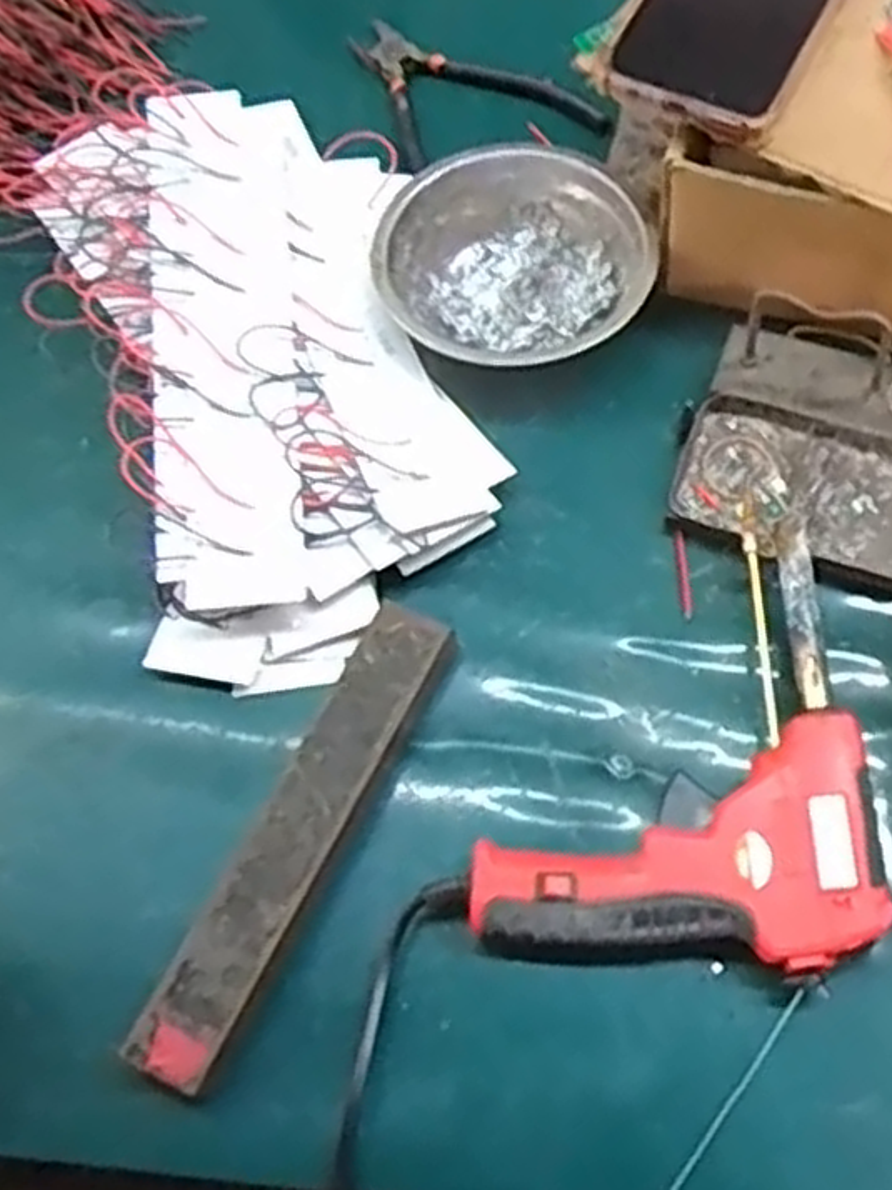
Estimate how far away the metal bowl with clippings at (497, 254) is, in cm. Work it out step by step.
Opposite edges: (370, 254), (658, 254)
Physical size ≈ 13.6 cm
Size in the image = 658 - 370 = 288 px
Focal length ≈ 1150 px
Distance from the camera = focal length * physical size / size in the image = 1150 * 13.6 / 288 = 54.3 cm
